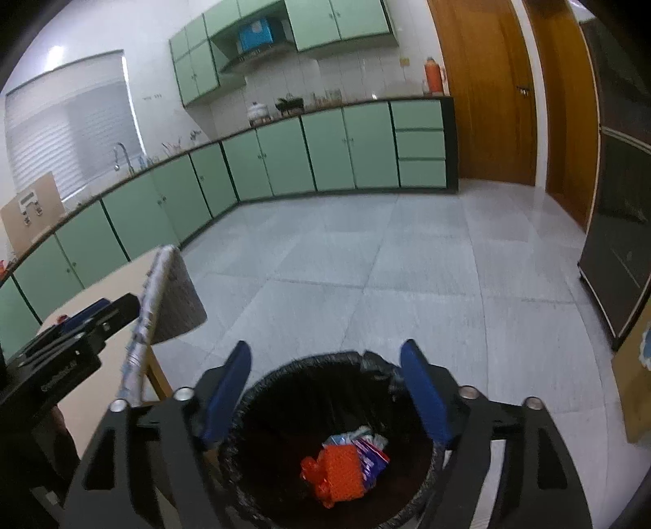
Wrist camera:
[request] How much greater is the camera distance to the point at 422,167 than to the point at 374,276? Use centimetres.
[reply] 57.6 cm
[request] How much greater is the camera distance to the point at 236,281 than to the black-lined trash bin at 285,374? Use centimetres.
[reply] 86.1 cm
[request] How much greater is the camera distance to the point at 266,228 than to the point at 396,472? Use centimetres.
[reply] 143.4 cm
